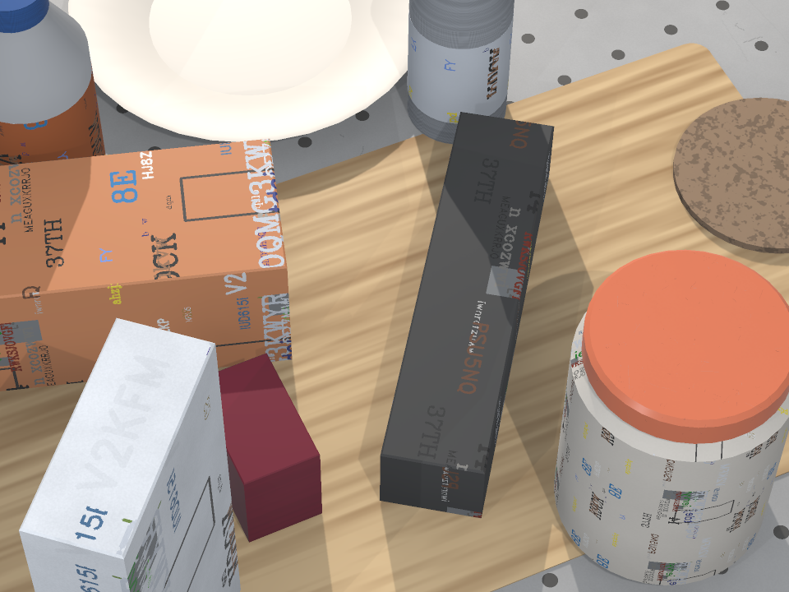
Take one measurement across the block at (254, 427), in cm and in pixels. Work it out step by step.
Actual size ≈ 6.9 cm
Endpoints: (230, 367), (293, 523)
Size in pixels = √((293 - 230)² + (523 - 367)²) = 168 px
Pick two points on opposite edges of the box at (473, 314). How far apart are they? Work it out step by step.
Actual size ≈ 4.4 cm
Endpoints: (416, 303), (519, 323)
Size in pixels = √((519 - 416)² + (323 - 303)²) = 105 px
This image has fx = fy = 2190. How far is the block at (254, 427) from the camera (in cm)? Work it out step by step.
Depth = focal length · actual size / size in pixels = 2190 · 6.9 / 168 = 89.9 cm
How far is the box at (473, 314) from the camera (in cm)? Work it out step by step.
Depth = focal length · actual size / size in pixels = 2190 · 4.4 / 105 = 91.8 cm
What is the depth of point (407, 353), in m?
0.905
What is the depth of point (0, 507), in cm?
90.3
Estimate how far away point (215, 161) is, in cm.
92.3
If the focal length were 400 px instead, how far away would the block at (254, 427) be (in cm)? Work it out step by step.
Depth = focal length · actual size / size in pixels = 400 · 6.9 / 168 = 16.4 cm
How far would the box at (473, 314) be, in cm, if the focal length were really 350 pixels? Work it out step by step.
Depth = focal length · actual size / size in pixels = 350 · 4.4 / 105 = 14.7 cm
